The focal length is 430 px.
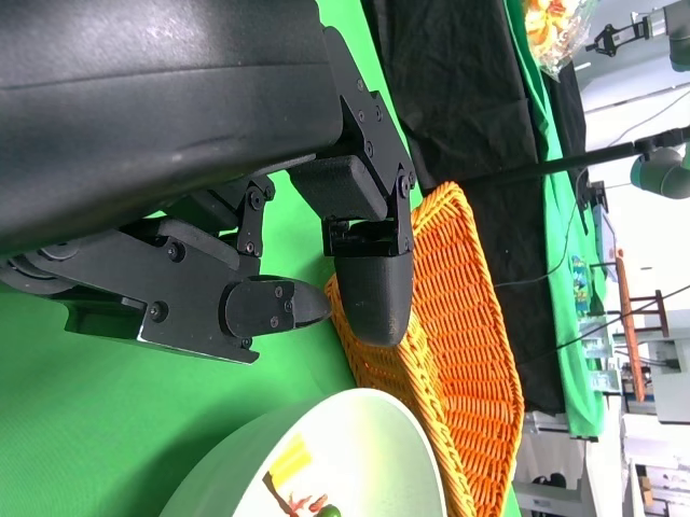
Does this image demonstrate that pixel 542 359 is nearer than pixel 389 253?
No

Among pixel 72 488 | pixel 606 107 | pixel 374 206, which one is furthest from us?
pixel 606 107

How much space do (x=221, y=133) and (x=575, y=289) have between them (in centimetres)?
99.7

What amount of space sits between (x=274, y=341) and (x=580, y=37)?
0.802m

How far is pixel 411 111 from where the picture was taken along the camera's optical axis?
2.684 feet

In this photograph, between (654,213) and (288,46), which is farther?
(654,213)

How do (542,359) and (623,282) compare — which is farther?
(623,282)

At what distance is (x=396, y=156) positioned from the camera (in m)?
0.128

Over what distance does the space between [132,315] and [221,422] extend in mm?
199

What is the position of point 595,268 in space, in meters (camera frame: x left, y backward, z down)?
(-0.684, -1.182, 0.026)

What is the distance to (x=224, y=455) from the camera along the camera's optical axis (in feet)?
0.617

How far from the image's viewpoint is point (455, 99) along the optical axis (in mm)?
773

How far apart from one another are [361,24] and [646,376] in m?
1.404

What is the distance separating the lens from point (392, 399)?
0.778ft

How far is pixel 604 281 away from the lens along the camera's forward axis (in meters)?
1.264

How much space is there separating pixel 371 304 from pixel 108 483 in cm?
16.8

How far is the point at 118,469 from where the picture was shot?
206 millimetres

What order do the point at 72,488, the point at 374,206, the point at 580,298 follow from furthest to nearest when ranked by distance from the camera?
the point at 580,298, the point at 72,488, the point at 374,206

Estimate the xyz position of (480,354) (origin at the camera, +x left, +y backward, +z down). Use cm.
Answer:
(-14.0, -46.3, 10.4)

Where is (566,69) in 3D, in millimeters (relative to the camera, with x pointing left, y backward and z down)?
(-525, -1026, -466)

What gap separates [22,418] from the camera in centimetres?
17.9

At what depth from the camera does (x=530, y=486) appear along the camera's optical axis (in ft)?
4.237

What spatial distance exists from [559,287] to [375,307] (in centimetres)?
82.7
